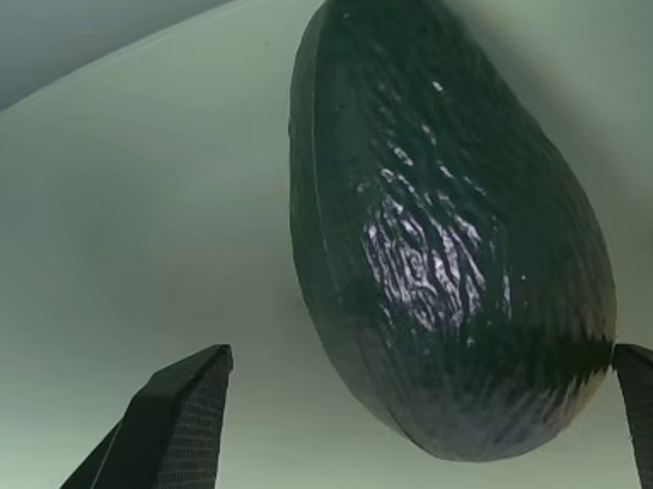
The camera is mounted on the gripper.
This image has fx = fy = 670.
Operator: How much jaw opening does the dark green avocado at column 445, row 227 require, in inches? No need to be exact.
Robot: Maybe 2 inches.
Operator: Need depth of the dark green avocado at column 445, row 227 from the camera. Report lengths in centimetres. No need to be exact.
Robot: I'd estimate 11 centimetres.
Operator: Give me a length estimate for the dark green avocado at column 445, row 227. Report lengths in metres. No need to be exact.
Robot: I'd guess 0.09 metres.
